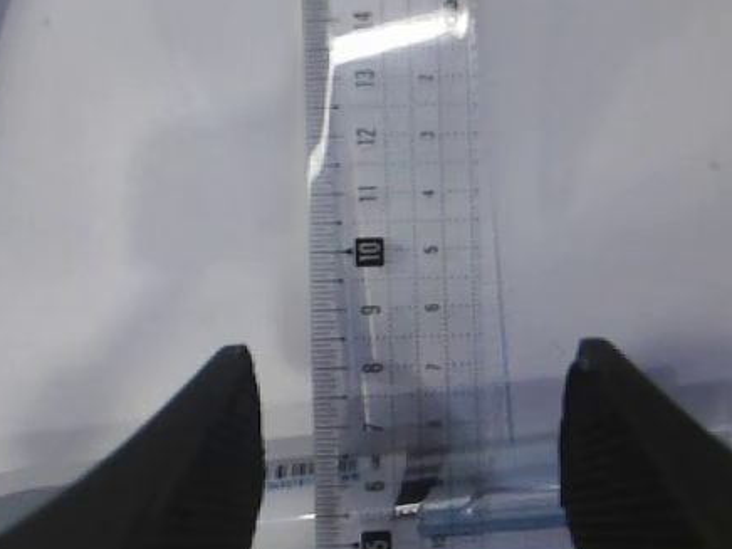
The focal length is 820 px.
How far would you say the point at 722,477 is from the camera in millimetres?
82

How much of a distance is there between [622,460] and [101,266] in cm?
9.7

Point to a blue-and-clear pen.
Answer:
(504, 512)

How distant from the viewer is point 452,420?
0.15 m

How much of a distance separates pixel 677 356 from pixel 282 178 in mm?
80

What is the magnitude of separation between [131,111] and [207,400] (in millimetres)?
66

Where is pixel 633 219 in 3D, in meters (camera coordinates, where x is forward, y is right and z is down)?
(0.149, 0.049, -0.010)

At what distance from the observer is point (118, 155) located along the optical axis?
14.6 centimetres

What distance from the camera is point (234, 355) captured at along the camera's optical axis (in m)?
0.12

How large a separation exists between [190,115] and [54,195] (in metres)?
0.03

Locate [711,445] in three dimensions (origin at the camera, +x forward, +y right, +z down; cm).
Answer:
(8.8, 3.7, 1.8)

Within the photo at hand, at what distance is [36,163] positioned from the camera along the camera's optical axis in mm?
147

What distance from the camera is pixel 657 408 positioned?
96 millimetres

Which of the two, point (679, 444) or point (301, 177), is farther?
point (301, 177)

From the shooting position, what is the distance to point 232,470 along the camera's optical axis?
0.10m

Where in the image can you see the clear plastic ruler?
(398, 244)

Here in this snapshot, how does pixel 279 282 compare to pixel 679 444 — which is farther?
pixel 279 282

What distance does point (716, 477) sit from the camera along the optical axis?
3.24 inches
